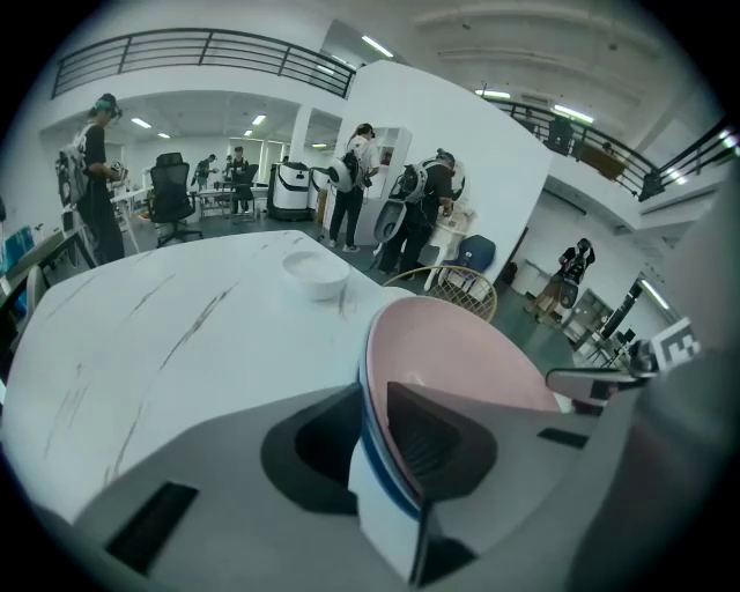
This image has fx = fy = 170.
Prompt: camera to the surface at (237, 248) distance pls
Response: 0.31 m.

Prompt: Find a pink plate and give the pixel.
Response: (463, 348)

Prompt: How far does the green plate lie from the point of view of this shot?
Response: No green plate visible.

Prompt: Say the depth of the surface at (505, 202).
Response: 1.45 m.

